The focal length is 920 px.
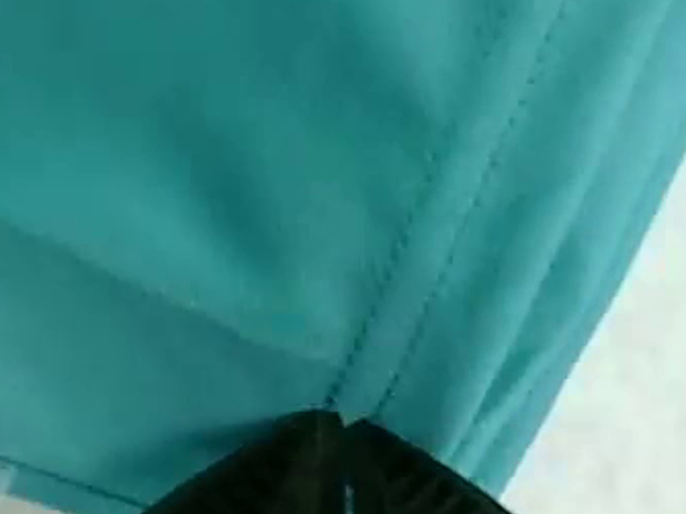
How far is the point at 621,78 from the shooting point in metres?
0.127

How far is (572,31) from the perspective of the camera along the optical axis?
0.416 feet

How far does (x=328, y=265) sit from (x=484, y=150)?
0.089 ft

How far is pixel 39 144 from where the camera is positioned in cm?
13.2

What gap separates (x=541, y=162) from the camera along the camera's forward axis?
128mm

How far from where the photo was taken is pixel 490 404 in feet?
0.442

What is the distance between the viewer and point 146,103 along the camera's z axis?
0.132m

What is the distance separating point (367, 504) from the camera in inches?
4.63

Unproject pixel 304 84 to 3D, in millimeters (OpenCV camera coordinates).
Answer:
(-5, -24, 130)

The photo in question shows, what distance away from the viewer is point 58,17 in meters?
0.131

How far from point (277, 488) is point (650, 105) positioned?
7.4cm

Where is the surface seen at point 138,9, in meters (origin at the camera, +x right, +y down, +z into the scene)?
(-0.028, -0.034, 0.130)

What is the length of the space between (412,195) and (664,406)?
5.2 cm

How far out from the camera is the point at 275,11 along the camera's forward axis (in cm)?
12.9

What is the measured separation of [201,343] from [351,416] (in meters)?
0.024

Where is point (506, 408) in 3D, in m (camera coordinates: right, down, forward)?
(0.024, 0.023, 0.136)

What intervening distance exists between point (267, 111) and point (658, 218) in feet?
0.194

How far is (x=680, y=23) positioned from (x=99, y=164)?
0.273ft
